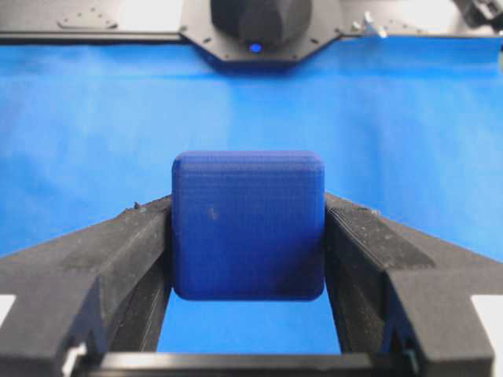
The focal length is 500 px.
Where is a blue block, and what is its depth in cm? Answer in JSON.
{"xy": [249, 225], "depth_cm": 13.8}
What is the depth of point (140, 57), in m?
0.599
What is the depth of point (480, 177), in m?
0.488
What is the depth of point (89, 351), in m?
0.095
